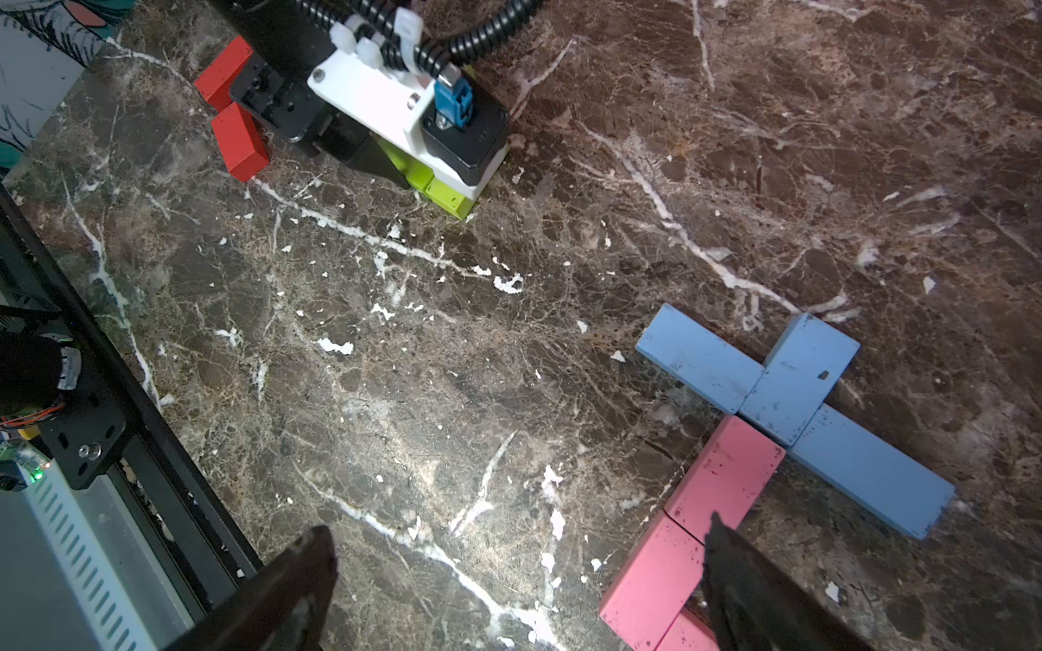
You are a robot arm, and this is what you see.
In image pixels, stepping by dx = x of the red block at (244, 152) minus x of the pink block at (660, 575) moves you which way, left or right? left
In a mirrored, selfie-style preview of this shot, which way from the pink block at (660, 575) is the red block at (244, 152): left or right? right
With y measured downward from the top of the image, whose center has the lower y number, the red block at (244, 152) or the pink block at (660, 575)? the red block
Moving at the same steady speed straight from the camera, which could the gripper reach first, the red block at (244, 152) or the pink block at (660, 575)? the pink block
